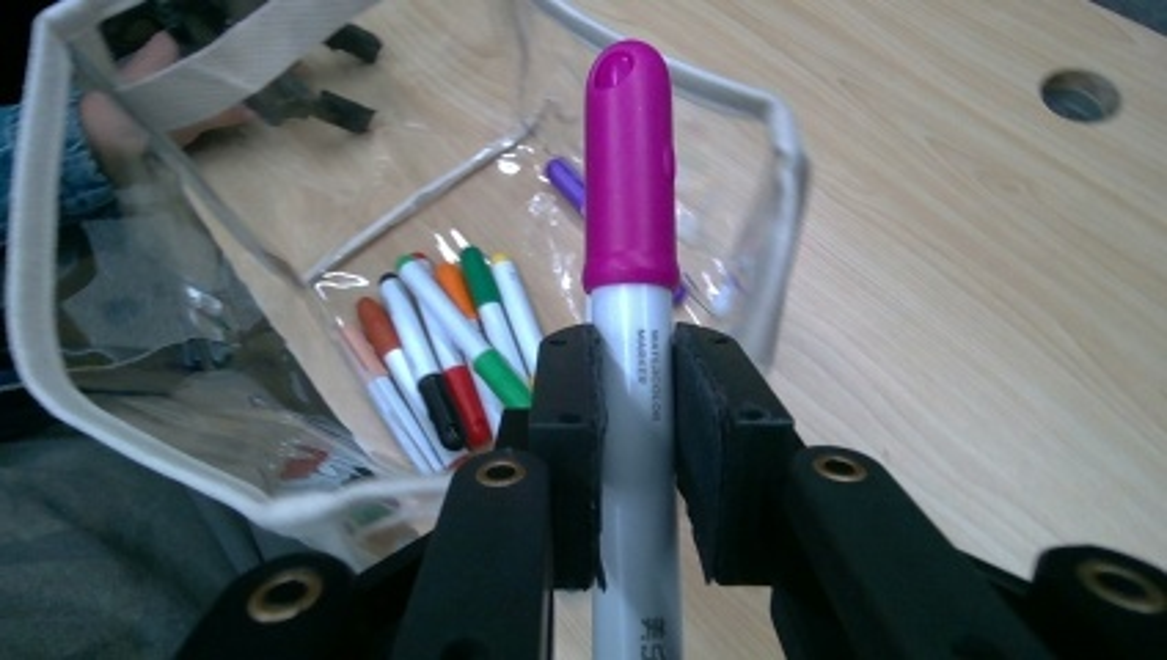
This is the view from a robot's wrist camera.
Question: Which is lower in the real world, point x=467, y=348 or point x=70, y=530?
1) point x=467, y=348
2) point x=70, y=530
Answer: 1) point x=467, y=348

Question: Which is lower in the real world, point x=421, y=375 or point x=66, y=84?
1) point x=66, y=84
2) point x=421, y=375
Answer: 2) point x=421, y=375

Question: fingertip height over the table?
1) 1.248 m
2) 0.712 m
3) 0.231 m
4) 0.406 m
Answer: 3) 0.231 m

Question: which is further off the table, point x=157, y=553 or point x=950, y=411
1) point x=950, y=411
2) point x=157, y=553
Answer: 2) point x=157, y=553

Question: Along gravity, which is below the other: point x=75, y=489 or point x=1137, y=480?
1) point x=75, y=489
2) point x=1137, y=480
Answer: 2) point x=1137, y=480

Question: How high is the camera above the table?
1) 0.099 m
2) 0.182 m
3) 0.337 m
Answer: 3) 0.337 m

